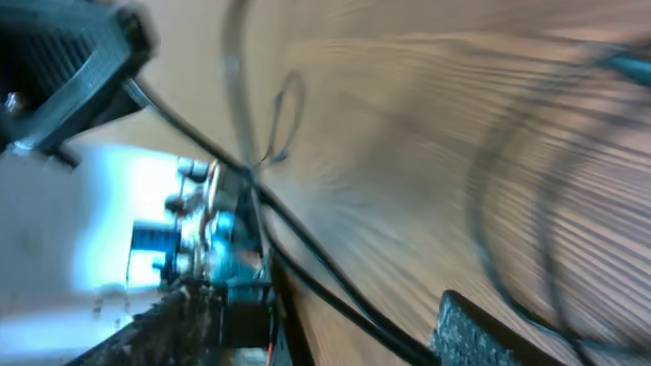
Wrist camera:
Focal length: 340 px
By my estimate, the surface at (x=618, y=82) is 5.9 in from the camera.
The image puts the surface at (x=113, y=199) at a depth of 86.0 in.
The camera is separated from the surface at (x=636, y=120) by 5.5 in.
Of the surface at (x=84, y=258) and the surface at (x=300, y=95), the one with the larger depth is the surface at (x=84, y=258).
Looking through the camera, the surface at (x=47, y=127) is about 5.6 in away.
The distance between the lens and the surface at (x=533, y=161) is 7.1 in.
